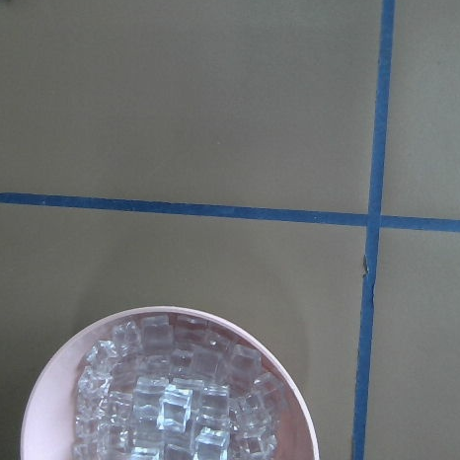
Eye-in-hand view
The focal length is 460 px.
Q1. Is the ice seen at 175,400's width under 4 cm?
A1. Yep.

